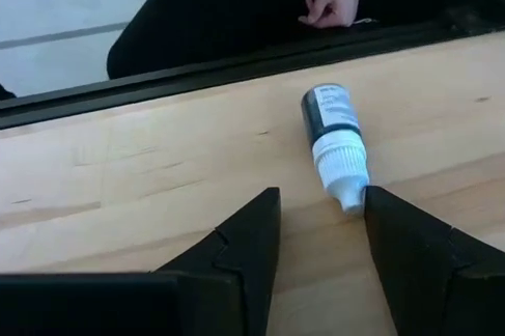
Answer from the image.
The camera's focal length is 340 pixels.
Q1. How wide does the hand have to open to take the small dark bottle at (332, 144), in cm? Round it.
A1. For the small dark bottle at (332, 144), the width is 2 cm.

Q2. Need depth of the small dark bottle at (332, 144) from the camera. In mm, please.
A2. Along the camera's viewing axis, the small dark bottle at (332, 144) is 110 mm out.

